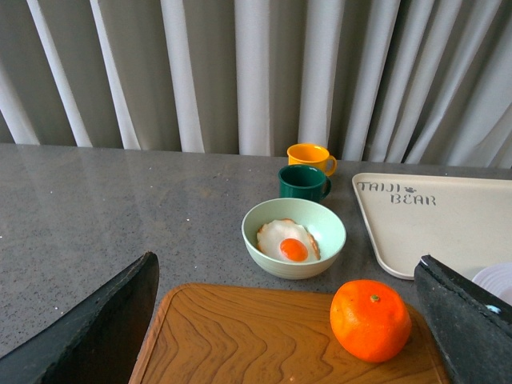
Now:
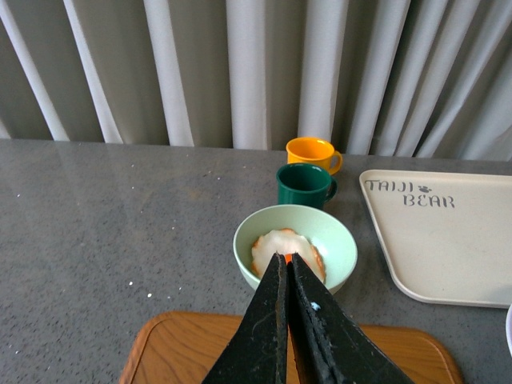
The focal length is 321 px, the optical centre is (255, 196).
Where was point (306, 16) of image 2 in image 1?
[304, 38]
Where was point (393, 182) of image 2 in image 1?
[382, 184]
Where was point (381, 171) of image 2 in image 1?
[372, 174]
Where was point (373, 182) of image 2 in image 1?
[364, 183]
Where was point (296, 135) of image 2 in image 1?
[296, 142]
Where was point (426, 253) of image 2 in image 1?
[408, 241]
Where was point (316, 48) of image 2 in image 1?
[313, 66]
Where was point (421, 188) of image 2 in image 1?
[407, 189]
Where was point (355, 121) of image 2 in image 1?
[349, 130]
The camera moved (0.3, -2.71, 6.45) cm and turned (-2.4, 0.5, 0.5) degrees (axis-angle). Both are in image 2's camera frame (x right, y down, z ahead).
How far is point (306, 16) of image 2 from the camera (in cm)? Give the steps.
In image 1: (304, 38)
Lens distortion: small
With the camera's turn undone = (304, 38) rotated by (2.4, -0.5, -0.5) degrees = (301, 21)
Parallax in x = 301 - 306 = -5 px, too small to triangulate
Depth by eye: about 48.5 cm
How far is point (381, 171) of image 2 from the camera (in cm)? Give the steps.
In image 1: (372, 174)
Lens distortion: small
With the camera's turn undone = (372, 174) rotated by (2.4, -0.5, -0.5) degrees = (369, 160)
Parallax in x = 369 - 381 = -12 px
Pixels from centre = 369 - 255 = 114 px
Depth = (focal length * move right - pixels from centre * move ahead) / parallax = (321 * 0.3 - 114 * 6.45) / (-12) = (96.3 - 735.3) / (-12) = -639 / (-12) = 53.2 cm
